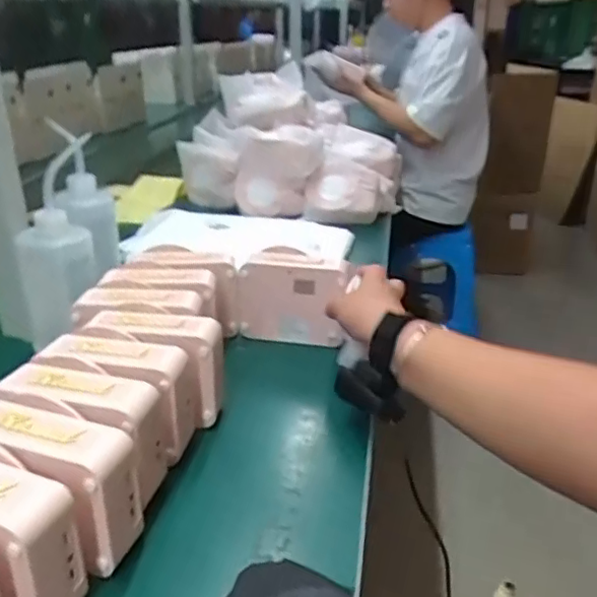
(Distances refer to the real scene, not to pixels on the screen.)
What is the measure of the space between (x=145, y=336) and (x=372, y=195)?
686 millimetres

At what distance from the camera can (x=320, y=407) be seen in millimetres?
618

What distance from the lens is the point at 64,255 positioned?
62.7cm

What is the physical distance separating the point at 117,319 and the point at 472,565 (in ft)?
2.00

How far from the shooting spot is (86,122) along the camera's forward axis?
1742mm

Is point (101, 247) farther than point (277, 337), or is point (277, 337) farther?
point (101, 247)

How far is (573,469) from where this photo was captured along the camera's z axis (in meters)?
0.41

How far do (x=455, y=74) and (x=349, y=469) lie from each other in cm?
144.4

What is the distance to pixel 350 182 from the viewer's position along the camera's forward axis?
1.10 metres

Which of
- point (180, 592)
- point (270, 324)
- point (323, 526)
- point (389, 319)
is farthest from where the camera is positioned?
point (270, 324)

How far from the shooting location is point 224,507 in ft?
1.58

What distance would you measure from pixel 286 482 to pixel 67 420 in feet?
0.61

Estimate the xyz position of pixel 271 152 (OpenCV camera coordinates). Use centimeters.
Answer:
(-4.8, -25.8, 108.0)

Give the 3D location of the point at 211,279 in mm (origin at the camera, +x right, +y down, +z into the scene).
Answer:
(-91, -20, 642)

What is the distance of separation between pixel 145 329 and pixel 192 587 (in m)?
0.22

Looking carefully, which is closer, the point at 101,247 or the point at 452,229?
the point at 101,247

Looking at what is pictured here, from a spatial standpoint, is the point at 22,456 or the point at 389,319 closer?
the point at 22,456

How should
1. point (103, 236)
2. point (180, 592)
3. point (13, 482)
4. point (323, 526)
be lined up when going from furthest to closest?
1. point (103, 236)
2. point (323, 526)
3. point (180, 592)
4. point (13, 482)

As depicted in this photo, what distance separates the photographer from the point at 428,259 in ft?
6.93

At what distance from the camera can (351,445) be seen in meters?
0.57

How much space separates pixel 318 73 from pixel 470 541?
1517 millimetres

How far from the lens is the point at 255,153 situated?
1077mm

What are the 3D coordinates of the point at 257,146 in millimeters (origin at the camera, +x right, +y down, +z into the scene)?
(-72, -266, 1071)
